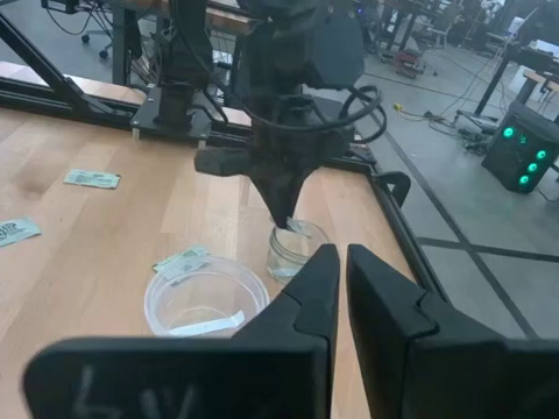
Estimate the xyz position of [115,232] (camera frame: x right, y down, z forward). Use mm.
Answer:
(-188, 26, 449)

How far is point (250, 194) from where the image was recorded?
577 millimetres

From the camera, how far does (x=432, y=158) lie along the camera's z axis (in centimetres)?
324.9

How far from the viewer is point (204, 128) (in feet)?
2.192

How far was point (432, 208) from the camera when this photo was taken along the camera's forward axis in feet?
8.201

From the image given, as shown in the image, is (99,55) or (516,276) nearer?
(516,276)

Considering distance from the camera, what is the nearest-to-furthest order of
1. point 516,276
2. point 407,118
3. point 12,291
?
point 12,291
point 516,276
point 407,118

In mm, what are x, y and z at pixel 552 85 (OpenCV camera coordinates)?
(2225, -1012, 2915)

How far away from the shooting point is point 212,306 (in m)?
0.386

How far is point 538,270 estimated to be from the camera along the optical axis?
7.123 ft

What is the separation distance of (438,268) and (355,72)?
187.1cm

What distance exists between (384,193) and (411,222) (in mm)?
1768

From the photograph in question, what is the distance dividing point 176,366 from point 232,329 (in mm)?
353

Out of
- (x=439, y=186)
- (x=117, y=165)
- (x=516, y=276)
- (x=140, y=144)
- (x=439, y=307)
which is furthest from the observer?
(x=439, y=186)

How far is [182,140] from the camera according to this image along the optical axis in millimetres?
661

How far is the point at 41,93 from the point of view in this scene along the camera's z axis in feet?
2.105

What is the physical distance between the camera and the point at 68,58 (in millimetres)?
2817

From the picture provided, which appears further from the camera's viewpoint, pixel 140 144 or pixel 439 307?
pixel 140 144

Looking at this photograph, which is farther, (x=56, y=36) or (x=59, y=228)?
(x=56, y=36)

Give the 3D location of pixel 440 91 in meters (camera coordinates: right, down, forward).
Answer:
(1.908, -1.397, 4.335)

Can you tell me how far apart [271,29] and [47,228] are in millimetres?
321

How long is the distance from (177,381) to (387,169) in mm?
2962

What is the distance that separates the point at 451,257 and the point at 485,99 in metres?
2.589
